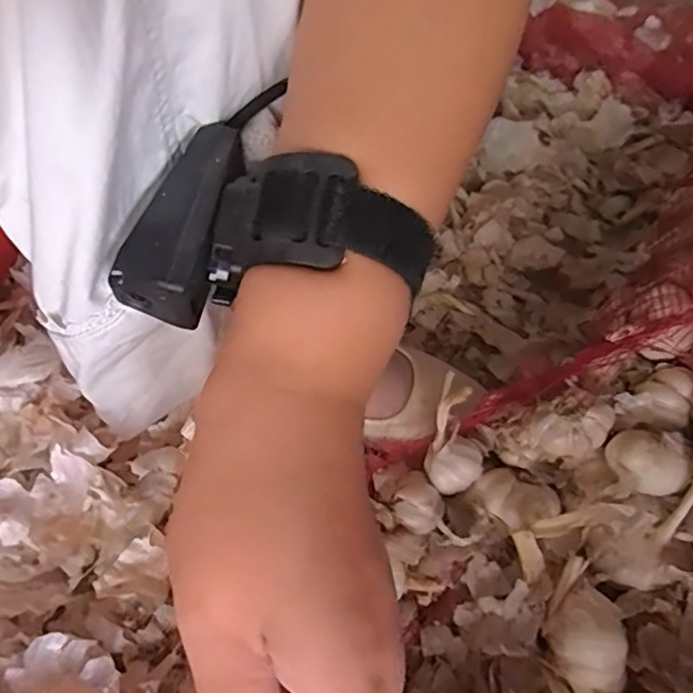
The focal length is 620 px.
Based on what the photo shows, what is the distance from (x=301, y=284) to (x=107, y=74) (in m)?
0.078

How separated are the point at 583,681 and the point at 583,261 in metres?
0.398

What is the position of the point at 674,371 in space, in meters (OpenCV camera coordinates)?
(0.202, 0.015, 0.381)

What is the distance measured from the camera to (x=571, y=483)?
38.5 centimetres

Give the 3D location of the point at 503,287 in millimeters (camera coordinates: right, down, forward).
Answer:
(146, -55, 578)

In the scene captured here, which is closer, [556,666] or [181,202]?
[181,202]

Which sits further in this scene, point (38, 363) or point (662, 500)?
point (38, 363)

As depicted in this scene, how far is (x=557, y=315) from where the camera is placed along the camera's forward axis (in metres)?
0.561

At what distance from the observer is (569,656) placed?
31.3 cm

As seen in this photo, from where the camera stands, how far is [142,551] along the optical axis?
39.1 cm

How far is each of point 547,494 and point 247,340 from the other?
0.272m

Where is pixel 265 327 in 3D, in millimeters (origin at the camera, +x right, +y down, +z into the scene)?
(-23, -6, 178)

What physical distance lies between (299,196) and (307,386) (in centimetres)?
5.8

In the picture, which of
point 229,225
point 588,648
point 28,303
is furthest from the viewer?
point 28,303

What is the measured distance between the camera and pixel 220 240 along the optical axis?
20.9 centimetres

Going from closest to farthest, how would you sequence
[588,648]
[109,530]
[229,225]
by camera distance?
[229,225], [588,648], [109,530]

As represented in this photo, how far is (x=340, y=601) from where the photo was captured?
152mm

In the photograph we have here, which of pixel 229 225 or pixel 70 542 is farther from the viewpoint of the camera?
pixel 70 542

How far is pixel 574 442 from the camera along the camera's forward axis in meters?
0.371

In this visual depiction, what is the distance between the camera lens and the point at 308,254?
0.182m

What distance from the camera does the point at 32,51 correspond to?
164 millimetres

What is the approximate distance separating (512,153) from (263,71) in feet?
1.582

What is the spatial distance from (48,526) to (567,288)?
462 mm
